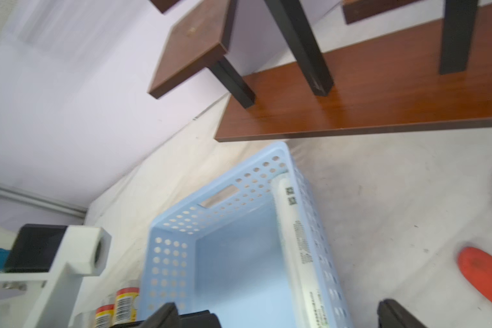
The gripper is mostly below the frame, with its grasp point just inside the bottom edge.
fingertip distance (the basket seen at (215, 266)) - 283 mm
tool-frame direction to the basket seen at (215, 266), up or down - down
